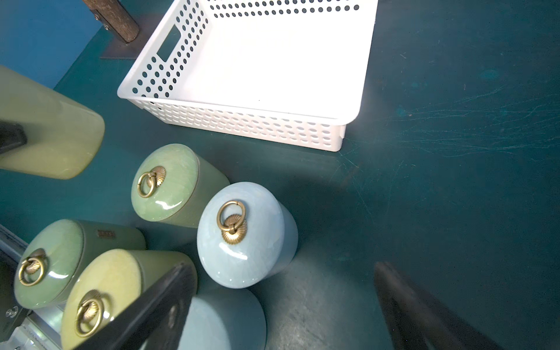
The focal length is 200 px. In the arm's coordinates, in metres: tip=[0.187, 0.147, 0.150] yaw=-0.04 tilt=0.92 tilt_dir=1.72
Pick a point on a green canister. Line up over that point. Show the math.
Green canister: at (178, 181)
Going straight down, the gripper lands at: (310, 270)
Gap right in the picture ≈ -0.123 m
Gap up in the picture ≈ 0.077 m
Picture right, in the arm's axes = (cos(yaw), sin(yaw)) = (cos(-0.04), sin(-0.04)) = (0.999, -0.040)
Picture up, in the arm's axes = (-sin(yaw), cos(yaw)) = (0.040, 0.999)
Move = gap right × picture right + gap up × picture up = -0.123 × (0.999, -0.040) + 0.077 × (0.040, 0.999) = (-0.120, 0.082) m
Goal = tip + move = (0.187, 0.147) + (-0.120, 0.082) = (0.067, 0.229) m
Distance to move = √((-0.120)² + 0.082²) = 0.145 m
Lined up before moving (within 0.02 m)? 0.145 ≥ 0.02, so no
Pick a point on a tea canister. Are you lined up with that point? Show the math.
Tea canister: at (248, 229)
Going straight down, the gripper lands at: (310, 270)
Gap right in the picture ≈ -0.040 m
Gap up in the picture ≈ 0.030 m
Picture right, in the arm's axes = (cos(yaw), sin(yaw)) = (cos(-0.04), sin(-0.04)) = (0.999, -0.040)
Picture up, in the arm's axes = (-sin(yaw), cos(yaw)) = (0.040, 0.999)
Move = gap right × picture right + gap up × picture up = -0.040 × (0.999, -0.040) + 0.030 × (0.040, 0.999) = (-0.039, 0.032) m
Goal = tip + move = (0.187, 0.147) + (-0.039, 0.032) = (0.148, 0.179) m
Distance to move = √((-0.039)² + 0.032²) = 0.050 m
Lined up (within 0.02 m)? 0.050 ≥ 0.02, so no
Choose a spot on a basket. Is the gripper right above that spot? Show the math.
Basket: at (255, 69)
Going straight down, the gripper lands at: (310, 270)
Gap right in the picture ≈ -0.081 m
Gap up in the picture ≈ 0.304 m
Picture right, in the arm's axes = (cos(yaw), sin(yaw)) = (cos(-0.04), sin(-0.04)) = (0.999, -0.040)
Picture up, in the arm's axes = (-sin(yaw), cos(yaw)) = (0.040, 0.999)
Move = gap right × picture right + gap up × picture up = -0.081 × (0.999, -0.040) + 0.304 × (0.040, 0.999) = (-0.069, 0.307) m
Goal = tip + move = (0.187, 0.147) + (-0.069, 0.307) = (0.118, 0.454) m
Distance to move = √((-0.069)² + 0.307²) = 0.315 m
Lined up (within 0.02 m)? 0.315 ≥ 0.02, so no
